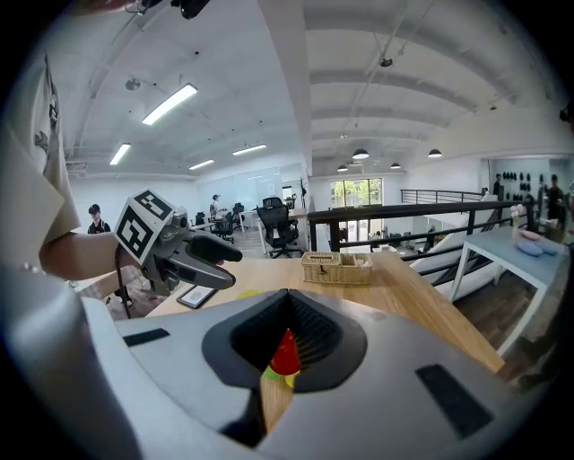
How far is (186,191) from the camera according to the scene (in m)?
5.14

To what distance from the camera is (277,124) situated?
3.78 m

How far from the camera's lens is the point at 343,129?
406.9cm

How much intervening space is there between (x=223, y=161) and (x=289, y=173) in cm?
296.2

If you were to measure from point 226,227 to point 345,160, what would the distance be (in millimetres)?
5845

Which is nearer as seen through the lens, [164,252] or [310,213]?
[164,252]

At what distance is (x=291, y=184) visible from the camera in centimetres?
525.1

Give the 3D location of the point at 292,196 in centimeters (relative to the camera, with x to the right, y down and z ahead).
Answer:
(7.4, -83.1, 383.1)

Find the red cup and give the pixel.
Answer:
(285, 353)

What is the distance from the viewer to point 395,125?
3.34 meters

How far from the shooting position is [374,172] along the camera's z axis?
5.63m

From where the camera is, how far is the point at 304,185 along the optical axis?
4.97 meters

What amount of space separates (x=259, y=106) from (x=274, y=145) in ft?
6.53

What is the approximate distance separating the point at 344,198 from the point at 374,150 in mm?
2624

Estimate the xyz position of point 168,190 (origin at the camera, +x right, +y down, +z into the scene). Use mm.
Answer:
(-4940, -1390, 4309)

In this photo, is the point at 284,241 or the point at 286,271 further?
the point at 284,241

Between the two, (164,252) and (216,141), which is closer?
(164,252)

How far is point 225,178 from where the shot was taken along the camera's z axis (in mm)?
5466
